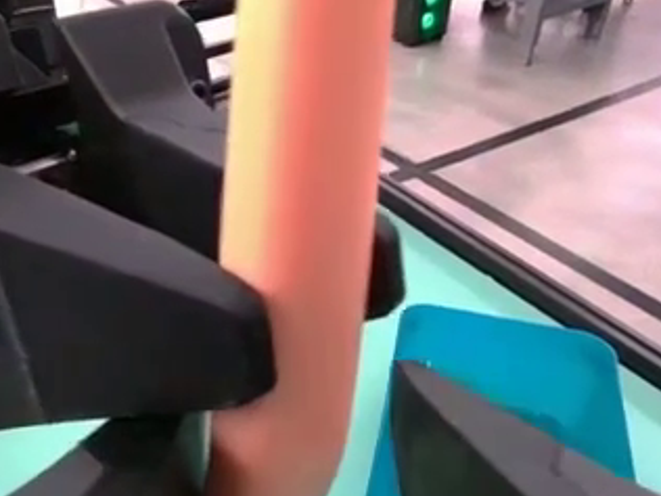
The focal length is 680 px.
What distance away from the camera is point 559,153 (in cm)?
262.8

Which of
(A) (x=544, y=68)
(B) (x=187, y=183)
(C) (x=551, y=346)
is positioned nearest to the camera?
(B) (x=187, y=183)

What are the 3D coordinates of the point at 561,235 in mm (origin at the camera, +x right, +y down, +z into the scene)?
(688, -35, 2173)

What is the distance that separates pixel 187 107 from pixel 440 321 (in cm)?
35.5

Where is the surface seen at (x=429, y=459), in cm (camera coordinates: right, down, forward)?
(1.2, 2.7, 8.8)

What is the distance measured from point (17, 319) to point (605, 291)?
2036 mm

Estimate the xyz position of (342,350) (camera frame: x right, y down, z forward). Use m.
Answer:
(0.001, 0.011, 0.076)

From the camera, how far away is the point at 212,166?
9.0 cm

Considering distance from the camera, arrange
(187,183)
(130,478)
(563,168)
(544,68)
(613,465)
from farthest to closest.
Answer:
(544,68) > (563,168) > (613,465) > (187,183) > (130,478)

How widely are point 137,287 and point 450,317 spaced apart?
1.297ft

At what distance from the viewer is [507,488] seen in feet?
0.23

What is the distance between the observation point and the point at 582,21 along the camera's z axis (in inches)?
152.91

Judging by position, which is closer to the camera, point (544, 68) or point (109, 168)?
point (109, 168)

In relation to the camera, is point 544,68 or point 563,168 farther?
point 544,68

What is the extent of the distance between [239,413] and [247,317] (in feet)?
0.05

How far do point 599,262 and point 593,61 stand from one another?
5.577ft

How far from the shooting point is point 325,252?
0.234 ft

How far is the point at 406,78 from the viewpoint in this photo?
10.422 feet

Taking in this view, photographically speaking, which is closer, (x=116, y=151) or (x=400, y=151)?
(x=116, y=151)

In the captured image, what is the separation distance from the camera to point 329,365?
0.249 feet

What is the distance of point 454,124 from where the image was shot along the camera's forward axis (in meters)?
2.80

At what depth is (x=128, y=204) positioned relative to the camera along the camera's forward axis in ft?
0.37
